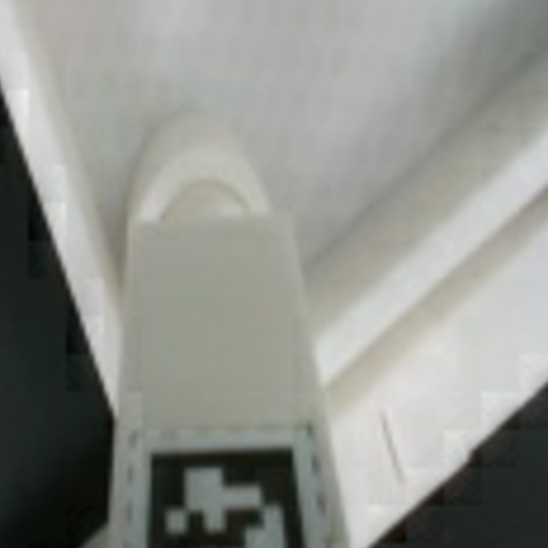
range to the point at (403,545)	214 mm
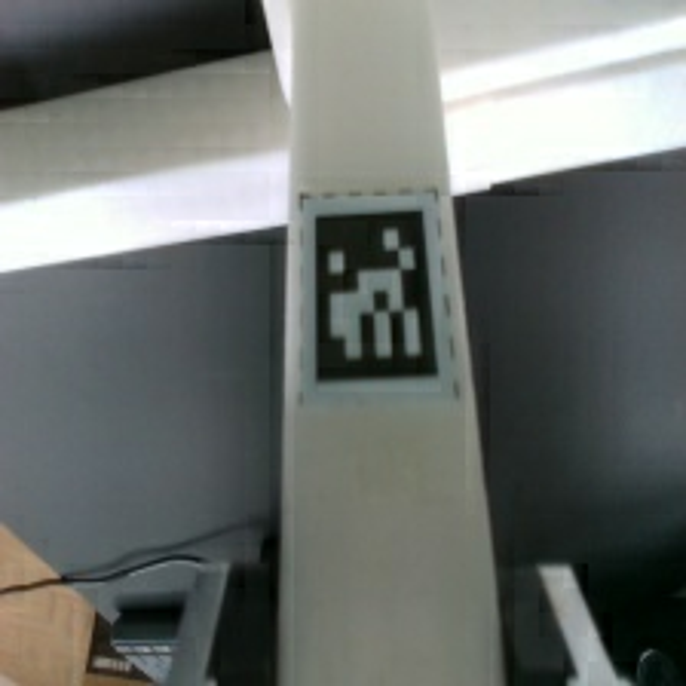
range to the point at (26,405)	309 mm
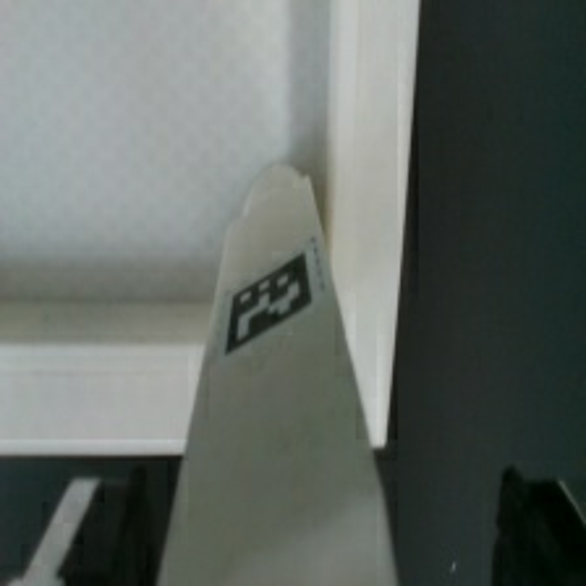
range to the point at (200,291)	184 mm
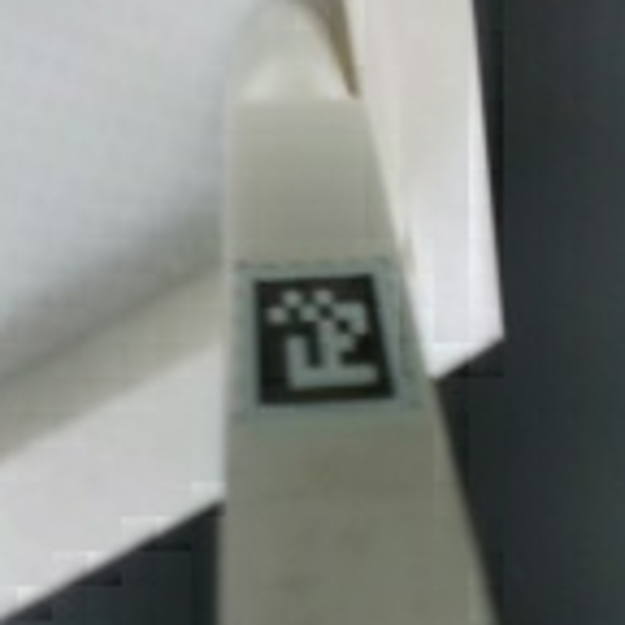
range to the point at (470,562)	83 mm
